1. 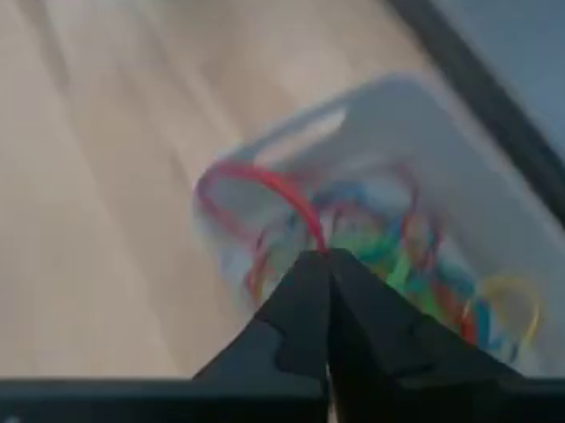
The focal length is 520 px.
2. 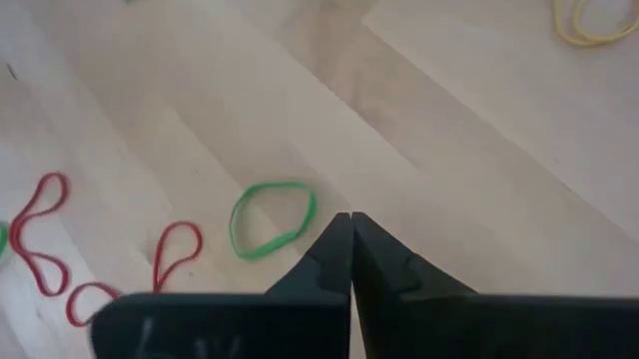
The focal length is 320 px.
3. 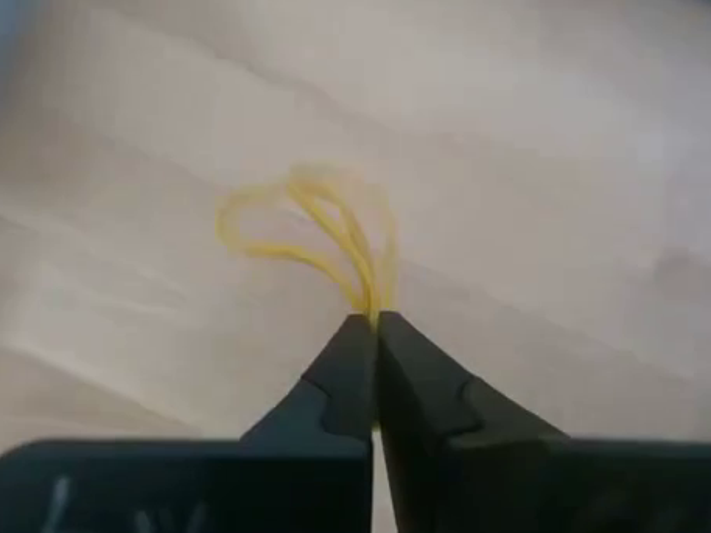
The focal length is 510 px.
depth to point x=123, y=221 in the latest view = 194 mm
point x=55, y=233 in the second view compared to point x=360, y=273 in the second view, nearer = point x=360, y=273 in the second view
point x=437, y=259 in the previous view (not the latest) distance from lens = 192 mm
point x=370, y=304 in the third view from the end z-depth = 81 mm
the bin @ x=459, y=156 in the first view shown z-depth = 270 mm
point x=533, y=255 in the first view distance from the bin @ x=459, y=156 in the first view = 60 mm
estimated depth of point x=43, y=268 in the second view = 275 mm
